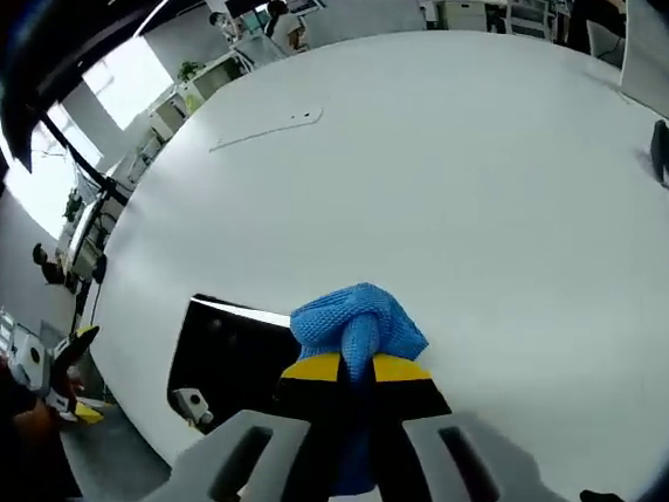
Q1. what is the distance from camera to the point at (178, 205) minus the distance to the point at (489, 376)
Report lengths in millimetres.
A1. 281 mm

Q2. I want to know how far the point at (165, 133) is from the point at (463, 389). Report lengths in millimetres.
A2. 5123 mm

Q3. How far does the point at (418, 95) lie from the point of view of this shot, in millimetres?
A3. 350 mm

Q4. is the point at (463, 389) closer than 70 mm to the camera
Answer yes or no.
A4. No

Q5. From where the camera is, is the point at (165, 133) the more distant one compared to the point at (275, 63)? Answer yes or no.
A5. Yes

Q6. Between the point at (275, 63) and the point at (489, 376), how far is it, in millimetres?
A6. 1167 mm

Q7. how far away is the point at (526, 164) from the camera in this shot
Report lengths in millimetres.
A7. 219 mm

Q8. Estimate the real-world distance between the point at (418, 95) and the point at (178, 205). Report lengths in millimetres.
A8. 508 mm

